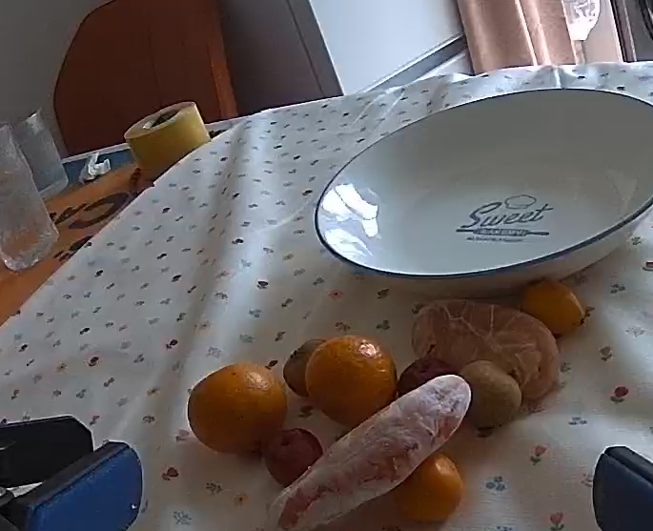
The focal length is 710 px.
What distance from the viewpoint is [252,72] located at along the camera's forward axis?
1.31 m

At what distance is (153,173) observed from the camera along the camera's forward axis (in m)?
0.70

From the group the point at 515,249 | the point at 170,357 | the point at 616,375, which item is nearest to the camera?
the point at 616,375

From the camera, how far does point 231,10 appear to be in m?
1.26

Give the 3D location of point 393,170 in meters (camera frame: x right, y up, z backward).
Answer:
(0.042, 0.061, -0.449)

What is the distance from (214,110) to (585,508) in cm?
108.9

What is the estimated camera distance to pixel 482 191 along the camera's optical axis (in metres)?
0.43

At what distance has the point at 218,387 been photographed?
29.9 centimetres

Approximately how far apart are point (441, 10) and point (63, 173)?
805 millimetres

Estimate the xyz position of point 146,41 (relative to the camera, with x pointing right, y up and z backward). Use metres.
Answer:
(-0.350, 0.432, -1.298)

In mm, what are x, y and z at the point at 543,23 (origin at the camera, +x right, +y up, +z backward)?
(439, 498, -1349)

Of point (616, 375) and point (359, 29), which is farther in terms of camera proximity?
point (359, 29)

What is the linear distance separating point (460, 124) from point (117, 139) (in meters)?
1.04

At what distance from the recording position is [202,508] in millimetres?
290

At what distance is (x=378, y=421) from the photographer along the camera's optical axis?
0.24 metres

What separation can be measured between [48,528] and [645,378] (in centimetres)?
23.7

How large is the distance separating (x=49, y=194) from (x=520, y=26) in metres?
0.94

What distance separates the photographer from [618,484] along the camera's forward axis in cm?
11.4

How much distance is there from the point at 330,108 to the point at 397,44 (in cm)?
61.5

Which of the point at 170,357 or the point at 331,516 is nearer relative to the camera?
the point at 331,516

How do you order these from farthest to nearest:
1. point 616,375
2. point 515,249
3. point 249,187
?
point 249,187
point 515,249
point 616,375

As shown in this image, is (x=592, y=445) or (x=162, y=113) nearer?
(x=592, y=445)

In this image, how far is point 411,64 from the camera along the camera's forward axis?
1.27 m
